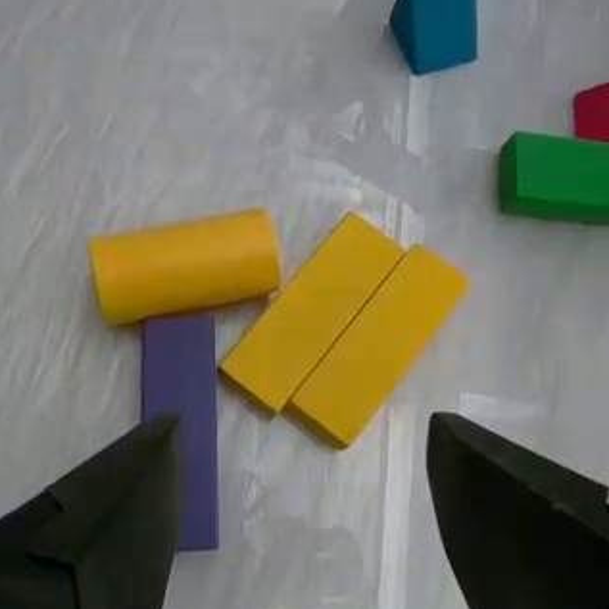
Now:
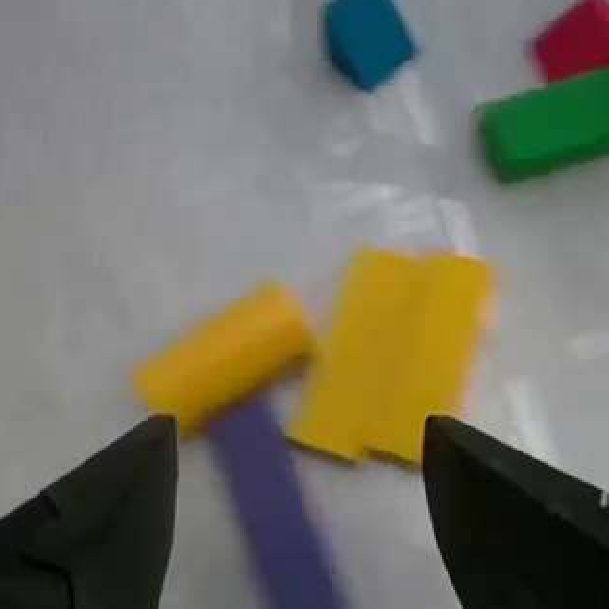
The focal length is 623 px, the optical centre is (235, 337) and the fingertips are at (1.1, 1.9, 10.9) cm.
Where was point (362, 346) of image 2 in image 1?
[323, 308]
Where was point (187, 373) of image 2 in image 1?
[147, 267]
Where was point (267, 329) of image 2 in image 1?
[243, 255]
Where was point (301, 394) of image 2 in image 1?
[246, 330]
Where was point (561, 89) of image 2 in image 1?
[590, 148]
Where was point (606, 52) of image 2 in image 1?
out of view
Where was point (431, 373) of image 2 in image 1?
[383, 357]
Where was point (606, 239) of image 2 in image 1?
[572, 299]
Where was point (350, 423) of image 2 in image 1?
[285, 376]
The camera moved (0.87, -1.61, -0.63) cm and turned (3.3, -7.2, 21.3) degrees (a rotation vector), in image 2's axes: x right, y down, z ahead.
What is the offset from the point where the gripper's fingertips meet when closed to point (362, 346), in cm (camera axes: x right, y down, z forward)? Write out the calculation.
In image 1: (323, 308)
Lens distortion: small
Without the rotation = (323, 308) rotated by (-3.3, 7.2, -21.3) degrees = (392, 298)
Parallax in y = 298 - 346 = -48 px
Pixels from centre = 298 - 337 = -39 px
Depth = (focal length * move down - pixels from centre * move ahead) / parallax = (623 * (-1.61) - (-39) * (-0.63)) / (-48) = (-1003.03 - 24.57) / (-48) = -1027.6 / (-48) = 21.4 cm
Right of the camera = (x - centre x) * depth / focal length = (362 - 235) * 21.4 / 623 = 4.4 cm
Down from the camera = (y - centre y) * depth / focal length = (346 - 337) * 21.4 / 623 = 0.3 cm
Offset = (right, down, depth) - fingertips = (4.4, 0.3, 21.4) - (1.1, 1.9, 10.9) = (3.3, -1.6, 10.5) cm
Between the fingers? no
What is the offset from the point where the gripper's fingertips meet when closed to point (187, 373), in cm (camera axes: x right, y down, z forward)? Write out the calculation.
In image 1: (147, 267)
Lens distortion: small
Without the rotation = (147, 267) rotated by (-3.3, 7.2, -21.3) degrees = (212, 325)
Parallax in y = 325 - 373 = -48 px
Pixels from centre = 325 - 337 = -12 px
Depth = (focal length * move down - pixels from centre * move ahead) / parallax = (623 * (-1.61) - (-12) * (-0.63)) / (-48) = (-1003.03 - 7.56) / (-48) = -1010.59 / (-48) = 21.1 cm
Right of the camera = (x - centre x) * depth / focal length = (187 - 235) * 21.1 / 623 = -1.6 cm
Down from the camera = (y - centre y) * depth / focal length = (373 - 337) * 21.1 / 623 = 1.2 cm
Offset = (right, down, depth) - fingertips = (-1.6, 1.2, 21.1) - (1.1, 1.9, 10.9) = (-2.7, -0.7, 10.2) cm
Between the fingers? no
